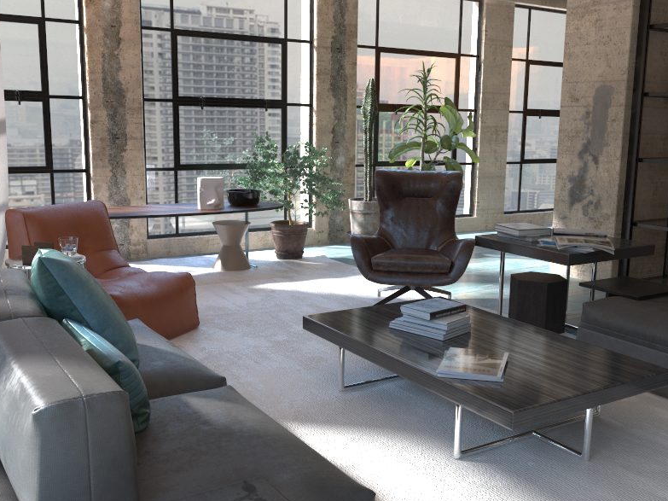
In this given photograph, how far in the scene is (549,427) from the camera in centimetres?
316

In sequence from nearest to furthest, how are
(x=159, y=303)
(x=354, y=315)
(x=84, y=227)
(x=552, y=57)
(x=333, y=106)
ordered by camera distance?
1. (x=354, y=315)
2. (x=159, y=303)
3. (x=84, y=227)
4. (x=333, y=106)
5. (x=552, y=57)

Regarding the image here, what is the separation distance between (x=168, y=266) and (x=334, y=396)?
3.45 metres

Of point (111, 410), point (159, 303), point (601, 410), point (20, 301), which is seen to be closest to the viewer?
point (111, 410)

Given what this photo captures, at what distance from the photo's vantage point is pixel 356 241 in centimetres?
494

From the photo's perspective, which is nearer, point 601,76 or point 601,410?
point 601,410

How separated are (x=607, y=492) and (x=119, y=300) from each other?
8.72ft

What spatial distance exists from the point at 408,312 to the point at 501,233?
1.57 metres

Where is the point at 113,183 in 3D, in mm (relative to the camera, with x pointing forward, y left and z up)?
(6794, 1941, 587)

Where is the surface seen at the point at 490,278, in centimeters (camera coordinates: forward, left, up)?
(635, -132, -24)

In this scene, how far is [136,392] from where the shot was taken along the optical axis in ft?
7.43

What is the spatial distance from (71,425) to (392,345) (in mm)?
1859

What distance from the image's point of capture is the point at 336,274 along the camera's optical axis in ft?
21.0

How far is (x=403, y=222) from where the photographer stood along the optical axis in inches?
217

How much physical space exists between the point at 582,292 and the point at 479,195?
3368mm

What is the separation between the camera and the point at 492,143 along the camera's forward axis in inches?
357

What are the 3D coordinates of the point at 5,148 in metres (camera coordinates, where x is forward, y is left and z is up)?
(6.14, 2.60, 0.81)

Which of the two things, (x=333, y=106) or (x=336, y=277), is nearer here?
(x=336, y=277)

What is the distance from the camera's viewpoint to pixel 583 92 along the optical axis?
6185 mm

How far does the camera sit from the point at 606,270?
6.12 m

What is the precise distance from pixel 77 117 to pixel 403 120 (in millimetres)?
3482

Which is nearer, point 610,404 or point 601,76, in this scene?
point 610,404

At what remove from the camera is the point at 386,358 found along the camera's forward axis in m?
3.22
